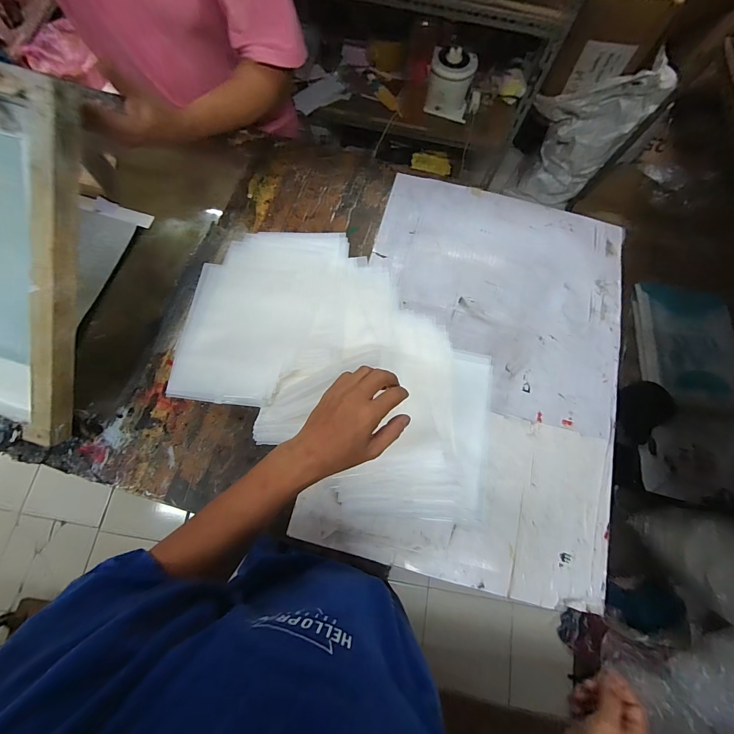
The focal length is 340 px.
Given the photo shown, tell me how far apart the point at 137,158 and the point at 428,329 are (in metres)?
0.763

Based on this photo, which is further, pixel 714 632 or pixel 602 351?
pixel 714 632

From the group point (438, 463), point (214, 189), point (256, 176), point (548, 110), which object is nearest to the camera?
point (438, 463)

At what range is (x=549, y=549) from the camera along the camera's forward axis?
1.672ft

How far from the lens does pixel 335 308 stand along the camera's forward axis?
59.8cm

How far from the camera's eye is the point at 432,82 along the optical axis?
1305mm

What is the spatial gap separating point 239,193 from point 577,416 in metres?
0.756

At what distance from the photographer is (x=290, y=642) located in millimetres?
272

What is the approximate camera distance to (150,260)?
0.672 m

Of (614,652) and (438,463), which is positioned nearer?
(438,463)

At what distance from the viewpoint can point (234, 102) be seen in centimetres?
59.8

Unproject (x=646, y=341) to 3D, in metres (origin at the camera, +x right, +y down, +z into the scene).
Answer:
(1.191, -0.103, 1.486)

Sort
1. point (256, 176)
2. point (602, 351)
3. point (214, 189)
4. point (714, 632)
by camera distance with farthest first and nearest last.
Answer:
point (714, 632) > point (214, 189) > point (256, 176) > point (602, 351)

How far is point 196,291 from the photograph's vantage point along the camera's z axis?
614mm

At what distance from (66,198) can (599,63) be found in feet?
5.524

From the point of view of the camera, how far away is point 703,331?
1.424 meters

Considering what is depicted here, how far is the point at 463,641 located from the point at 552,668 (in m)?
0.303

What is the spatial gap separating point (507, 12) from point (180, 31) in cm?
93.1

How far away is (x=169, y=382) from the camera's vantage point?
0.555 meters

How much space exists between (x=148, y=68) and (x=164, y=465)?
0.737 metres

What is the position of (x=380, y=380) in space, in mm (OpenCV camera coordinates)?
(14, 16, 371)

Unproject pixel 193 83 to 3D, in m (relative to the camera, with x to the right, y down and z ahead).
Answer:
(-0.350, -0.568, 0.689)
